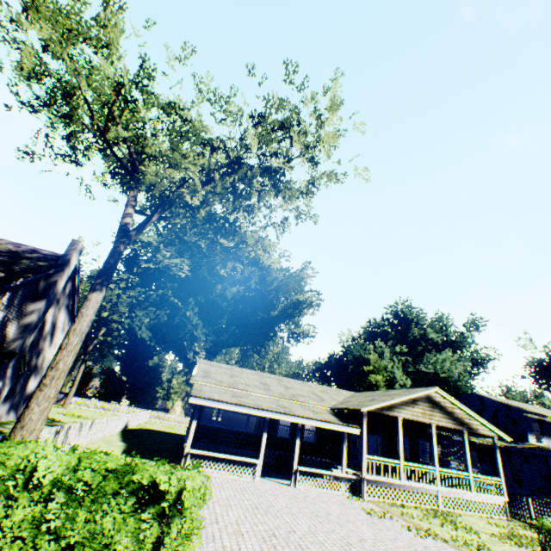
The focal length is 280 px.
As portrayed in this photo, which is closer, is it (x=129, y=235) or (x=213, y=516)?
(x=213, y=516)

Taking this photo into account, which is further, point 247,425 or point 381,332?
point 381,332

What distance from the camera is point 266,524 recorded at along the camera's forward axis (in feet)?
29.3

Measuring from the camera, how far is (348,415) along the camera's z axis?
20.7 m

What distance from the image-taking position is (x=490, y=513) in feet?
58.5

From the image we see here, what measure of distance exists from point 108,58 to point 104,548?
56.1ft

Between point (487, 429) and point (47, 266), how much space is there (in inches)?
1251

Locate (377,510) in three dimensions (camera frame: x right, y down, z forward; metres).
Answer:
(4.90, 11.30, 13.22)

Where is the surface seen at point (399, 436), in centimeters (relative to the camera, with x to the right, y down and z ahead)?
(772, 1004, 1722)

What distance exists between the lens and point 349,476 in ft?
51.7

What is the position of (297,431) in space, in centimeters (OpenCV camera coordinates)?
(129, 918, 1619)

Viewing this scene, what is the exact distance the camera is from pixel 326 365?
59.5 m

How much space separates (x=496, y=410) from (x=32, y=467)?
139 feet

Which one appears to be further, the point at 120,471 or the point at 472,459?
the point at 472,459

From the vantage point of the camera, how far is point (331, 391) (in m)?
25.8

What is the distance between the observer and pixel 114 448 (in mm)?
16281

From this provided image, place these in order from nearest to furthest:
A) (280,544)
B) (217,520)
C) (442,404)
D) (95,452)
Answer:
(95,452) < (280,544) < (217,520) < (442,404)

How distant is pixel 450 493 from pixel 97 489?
801 inches

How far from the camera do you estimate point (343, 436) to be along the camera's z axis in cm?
1677

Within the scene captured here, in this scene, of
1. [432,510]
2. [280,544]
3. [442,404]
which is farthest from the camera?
[442,404]

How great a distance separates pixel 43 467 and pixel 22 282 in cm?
1619

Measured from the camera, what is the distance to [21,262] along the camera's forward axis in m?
17.6

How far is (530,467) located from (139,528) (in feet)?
125
